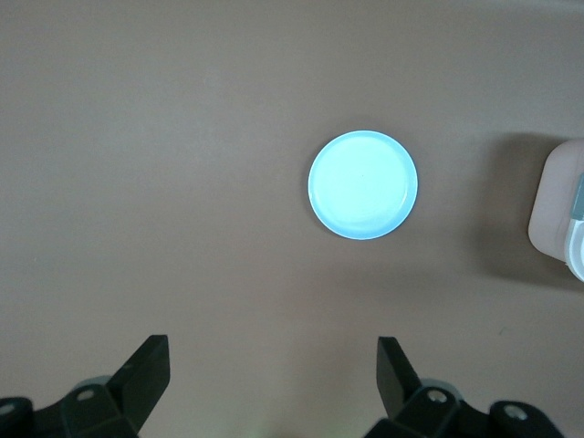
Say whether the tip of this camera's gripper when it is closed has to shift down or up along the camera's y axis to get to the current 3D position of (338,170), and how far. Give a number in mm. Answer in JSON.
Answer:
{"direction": "up", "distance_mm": 154}

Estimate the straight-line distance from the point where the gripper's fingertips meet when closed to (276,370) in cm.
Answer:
56.1

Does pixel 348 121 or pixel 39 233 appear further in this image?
pixel 39 233

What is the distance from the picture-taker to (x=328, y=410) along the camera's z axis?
2.249ft

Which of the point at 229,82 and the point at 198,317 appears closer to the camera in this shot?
the point at 229,82

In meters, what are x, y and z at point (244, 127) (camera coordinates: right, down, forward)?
(-0.089, -0.168, 0.622)

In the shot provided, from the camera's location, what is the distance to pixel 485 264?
63.5 cm

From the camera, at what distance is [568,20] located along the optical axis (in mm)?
577

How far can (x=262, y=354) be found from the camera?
0.676 m

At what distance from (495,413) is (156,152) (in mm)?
643

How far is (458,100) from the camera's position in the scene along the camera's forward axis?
0.600m

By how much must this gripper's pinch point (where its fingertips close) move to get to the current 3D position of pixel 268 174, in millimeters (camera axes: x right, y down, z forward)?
(-36, -148, 466)

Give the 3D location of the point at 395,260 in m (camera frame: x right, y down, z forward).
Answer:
(0.183, 0.068, 0.641)

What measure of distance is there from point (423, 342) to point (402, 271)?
144mm

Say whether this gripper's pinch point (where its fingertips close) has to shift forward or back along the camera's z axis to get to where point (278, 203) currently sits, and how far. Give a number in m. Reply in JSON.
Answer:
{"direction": "forward", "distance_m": 0.473}

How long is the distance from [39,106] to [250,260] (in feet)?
1.545

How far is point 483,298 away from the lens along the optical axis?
2.112ft

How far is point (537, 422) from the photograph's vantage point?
0.093 m

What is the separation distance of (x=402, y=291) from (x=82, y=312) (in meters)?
0.613

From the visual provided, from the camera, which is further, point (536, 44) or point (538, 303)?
point (538, 303)

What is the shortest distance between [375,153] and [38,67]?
614 mm

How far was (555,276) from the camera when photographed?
2.074ft

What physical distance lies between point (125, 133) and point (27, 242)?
0.937 ft

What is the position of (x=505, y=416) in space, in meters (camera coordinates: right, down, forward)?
(0.057, 0.052, 0.095)

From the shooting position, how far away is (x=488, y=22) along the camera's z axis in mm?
582
